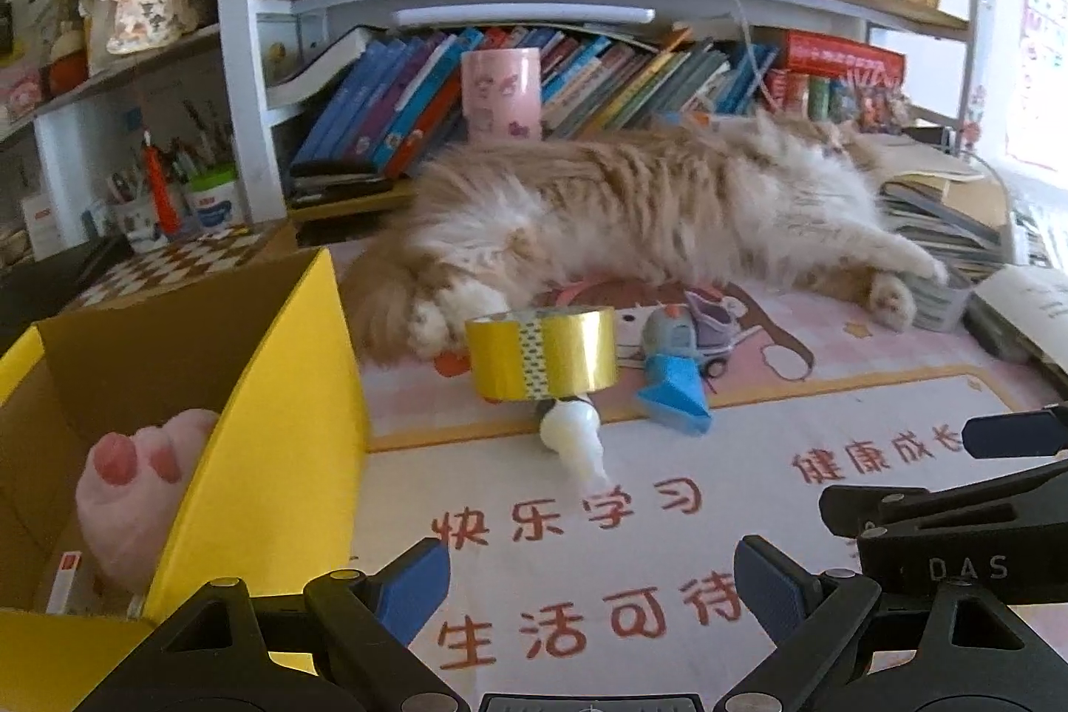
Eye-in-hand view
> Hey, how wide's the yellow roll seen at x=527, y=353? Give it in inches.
~1.8 inches
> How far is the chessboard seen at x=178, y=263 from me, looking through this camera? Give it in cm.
~44.0 centimetres
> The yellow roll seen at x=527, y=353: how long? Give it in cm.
~7.9 centimetres
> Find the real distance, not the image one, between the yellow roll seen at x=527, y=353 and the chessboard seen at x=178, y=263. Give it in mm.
~450 millimetres
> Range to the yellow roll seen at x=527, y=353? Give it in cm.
~27.6 centimetres
